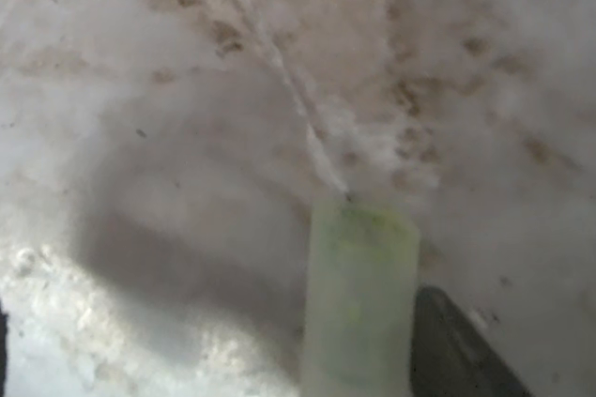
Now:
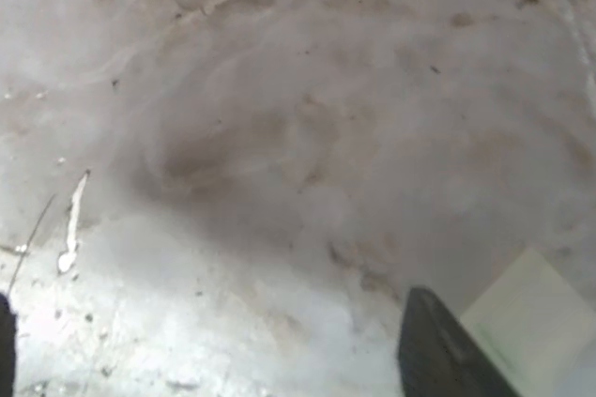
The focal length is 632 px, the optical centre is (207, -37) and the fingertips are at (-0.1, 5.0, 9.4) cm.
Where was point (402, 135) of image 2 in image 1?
[116, 208]
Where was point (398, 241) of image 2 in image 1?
[125, 326]
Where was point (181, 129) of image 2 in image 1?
out of view
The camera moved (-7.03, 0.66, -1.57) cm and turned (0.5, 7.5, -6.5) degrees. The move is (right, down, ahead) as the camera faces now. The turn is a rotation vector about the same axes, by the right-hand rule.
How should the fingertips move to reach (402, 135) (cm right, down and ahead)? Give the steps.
In image 1: (116, 208)
Lens distortion: small
With the camera's turn undone = (116, 208) rotated by (-0.5, -7.5, 6.5) degrees = (0, 205)
Shift in x = 0 - 402 = -402 px
Pixels from centre = 0 - 207 = -207 px
Depth = (focal length * move right - pixels from centre * move ahead) / shift = (632 * (-7.03) - (-207) * (-1.57)) / (-402) = (-4442.96 - 324.99) / (-402) = -4767.95 / (-402) = 11.9 cm
Right of the camera ~ 3.6 cm
Down from the camera ~ 3.0 cm
Offset = (right, down, depth) - fingertips = (3.6, 3.0, 11.9) - (-0.1, 5.0, 9.4) = (3.7, -2.0, 2.5) cm
Between the fingers? no
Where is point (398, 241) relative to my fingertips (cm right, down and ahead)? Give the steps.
In image 1: (125, 326)
Lens distortion: small
With the camera's turn undone = (125, 326) rotated by (-0.5, -7.5, 6.5) degrees = (-4, 328)
Shift in x = -4 - 398 = -402 px
Pixels from centre = -4 - 207 = -211 px
Depth = (focal length * move right - pixels from centre * move ahead) / shift = (632 * (-7.03) - (-211) * (-1.57)) / (-402) = (-4442.96 - 331.27) / (-402) = -4774.23 / (-402) = 11.9 cm
Right of the camera ~ 3.6 cm
Down from the camera ~ 4.9 cm
Offset = (right, down, depth) - fingertips = (3.6, 4.9, 11.9) - (-0.1, 5.0, 9.4) = (3.7, -0.1, 2.5) cm
Between the fingers? no
